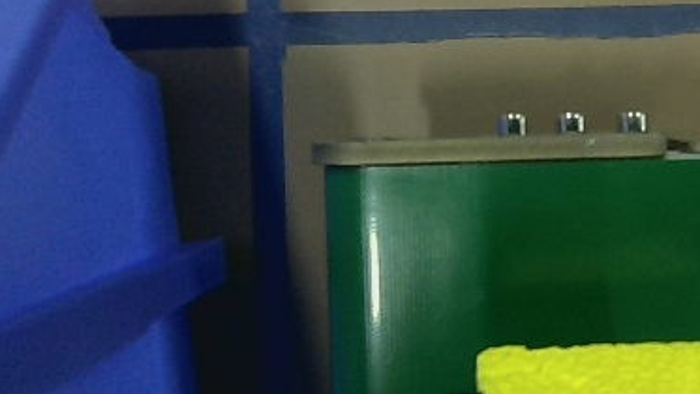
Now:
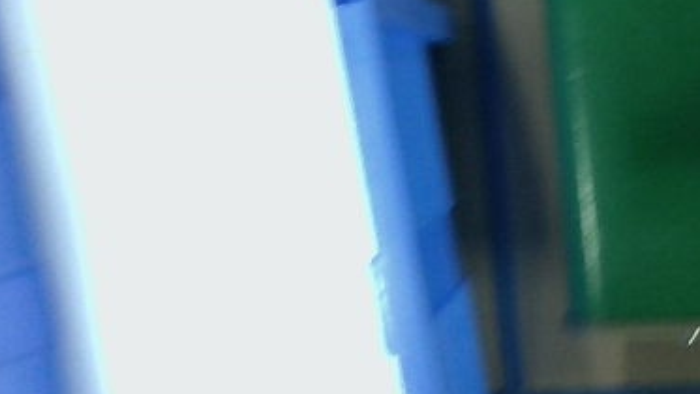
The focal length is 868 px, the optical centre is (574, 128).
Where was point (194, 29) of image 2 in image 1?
out of view
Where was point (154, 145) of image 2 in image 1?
out of view
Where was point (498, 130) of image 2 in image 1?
[297, 393]
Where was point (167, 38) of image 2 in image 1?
out of view
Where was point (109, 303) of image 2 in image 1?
out of view
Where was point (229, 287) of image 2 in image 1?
out of view
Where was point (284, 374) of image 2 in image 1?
out of view
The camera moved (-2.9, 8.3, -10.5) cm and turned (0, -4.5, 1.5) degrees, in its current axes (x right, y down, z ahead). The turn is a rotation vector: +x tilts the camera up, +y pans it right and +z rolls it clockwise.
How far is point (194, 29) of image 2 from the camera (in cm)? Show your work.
Same point in image 1: out of view, so can't triangulate
Depth by eye ≈ 34.6 cm
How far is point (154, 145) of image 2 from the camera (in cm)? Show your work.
Same point in image 1: out of view, so can't triangulate
Depth by eye ≈ 34.8 cm
